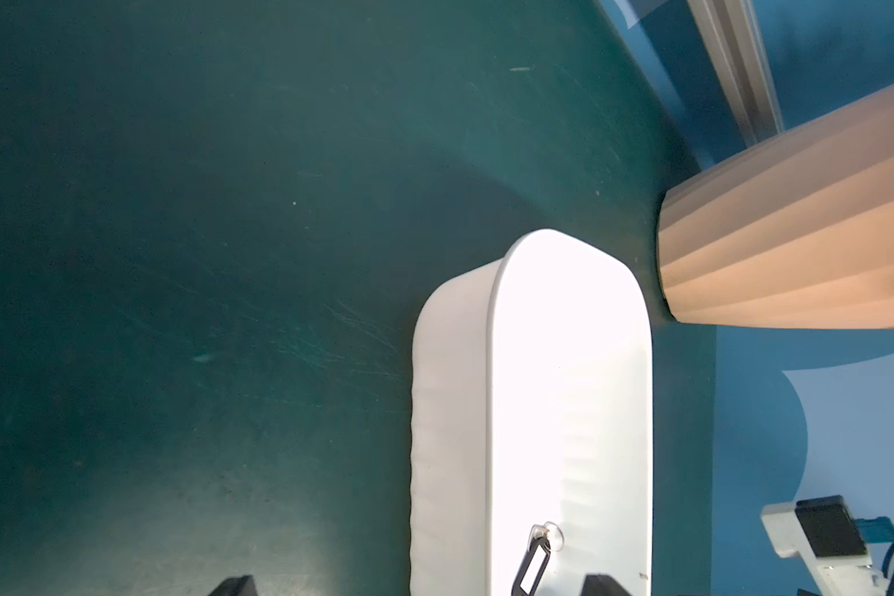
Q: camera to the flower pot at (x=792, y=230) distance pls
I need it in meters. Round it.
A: approximately 0.32 m
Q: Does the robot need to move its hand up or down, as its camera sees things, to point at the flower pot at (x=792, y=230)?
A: up
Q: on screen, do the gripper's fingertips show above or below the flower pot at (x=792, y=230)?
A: below
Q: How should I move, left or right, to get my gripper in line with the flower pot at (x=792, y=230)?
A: right
